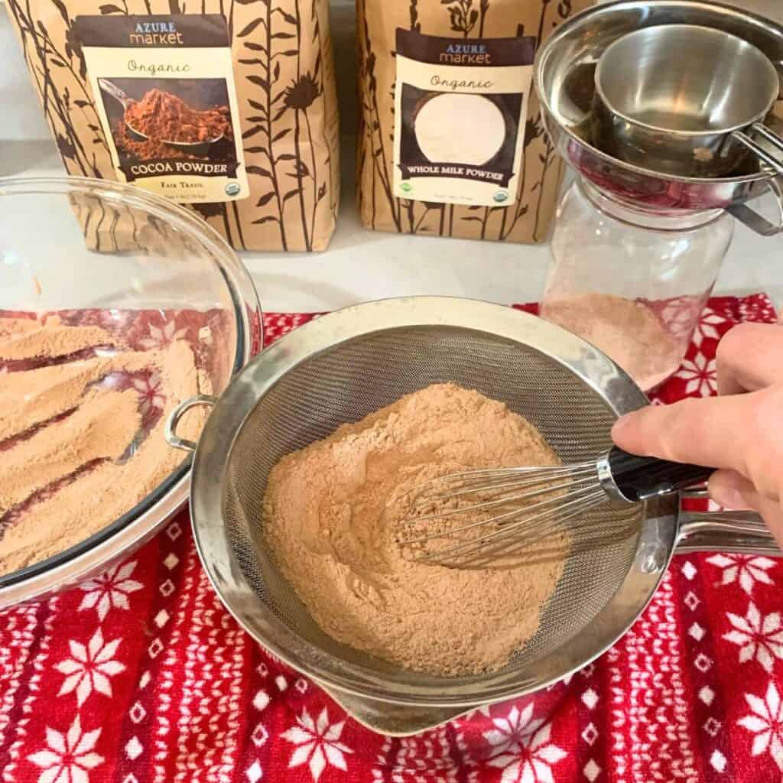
> Looking at the picture, what's the actual width of the metal mesh screen at [385, 383]?
18.7 centimeters
> Does the brown powder in sieve at [363, 531] fit in 30 centimeters of space side to side? Write 1 for yes and 0 for no.
1
> check: width of the glass jar at [633, 278] < 30 centimeters? Write 1 for yes and 0 for no.
1
